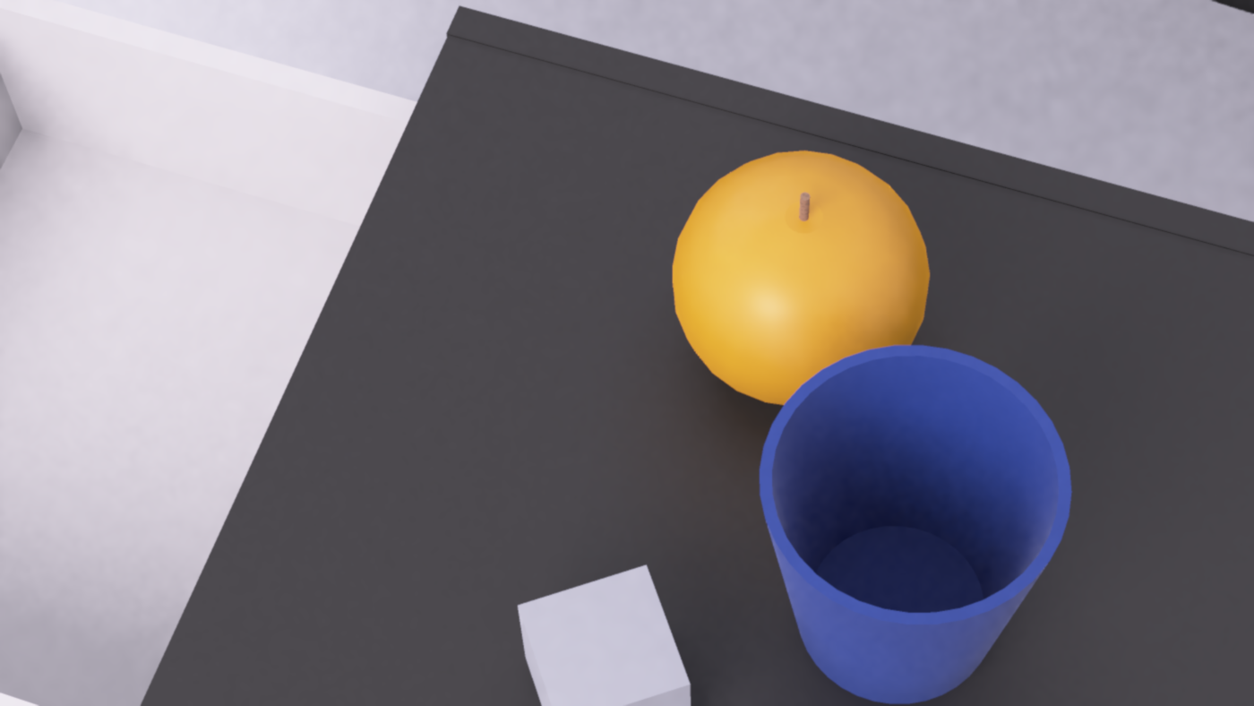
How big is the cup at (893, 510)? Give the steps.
True size ~ 7.3 cm
Edges: (771, 427), (1023, 598)
Size in pixels = sqrt((1023 - 771)**2 + (598 - 427)**2) = 305 px
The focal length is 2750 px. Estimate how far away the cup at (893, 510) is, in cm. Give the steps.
Depth = focal length * true size / size in pixels = 2750 * 7.3 / 305 = 65.8 cm
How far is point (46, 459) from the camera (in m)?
0.873
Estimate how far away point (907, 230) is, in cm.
72.4
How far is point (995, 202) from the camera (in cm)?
78.8
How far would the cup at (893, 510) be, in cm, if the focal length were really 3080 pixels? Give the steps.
Depth = focal length * true size / size in pixels = 3080 * 7.3 / 305 = 73.7 cm
